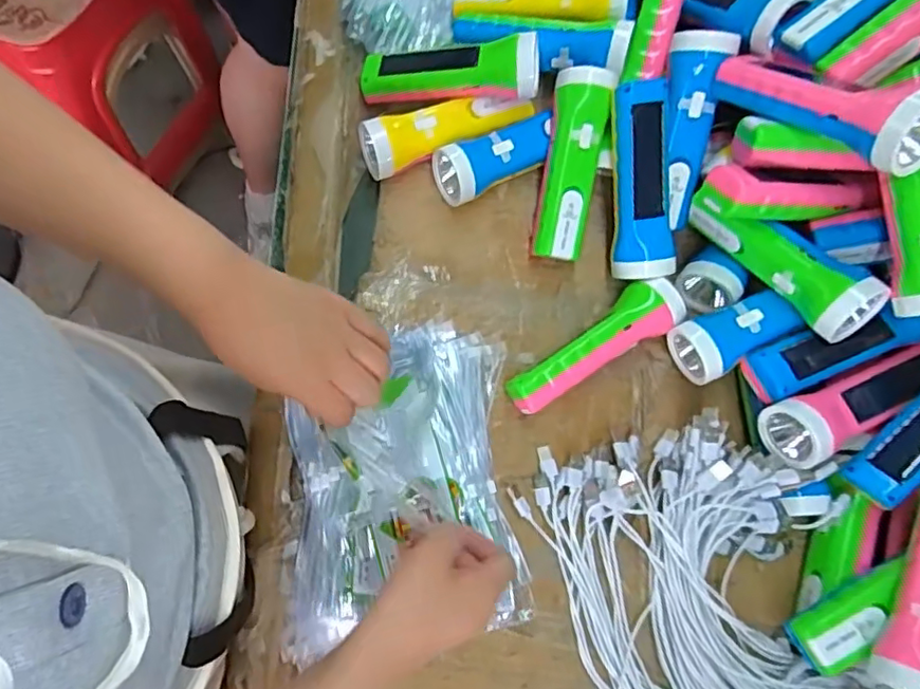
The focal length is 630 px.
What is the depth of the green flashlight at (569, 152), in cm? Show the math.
Endpoints: (590, 66), (550, 260)
True span: about 17.6 cm
Apparent span = sqrt((590 - 550)^2 + (260 - 66)^2) = 198 px
Distance = focal length * true span / apparent span = 630 * 17.6 / 198 = 56.0 cm
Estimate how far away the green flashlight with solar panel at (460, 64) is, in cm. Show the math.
Endpoints: (359, 85), (539, 64)
True span: about 16.4 cm
Apparent span = sqrt((539 - 359)^2 + (85 - 64)^2) = 181 px
Distance = focal length * true span / apparent span = 630 * 16.4 / 181 = 57.1 cm
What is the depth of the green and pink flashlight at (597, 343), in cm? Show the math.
Endpoints: (507, 395), (678, 291)
True span: about 17.2 cm
Apparent span = sqrt((678 - 507)^2 + (395 - 291)^2) = 200 px
Distance = focal length * true span / apparent span = 630 * 17.2 / 200 = 54.2 cm
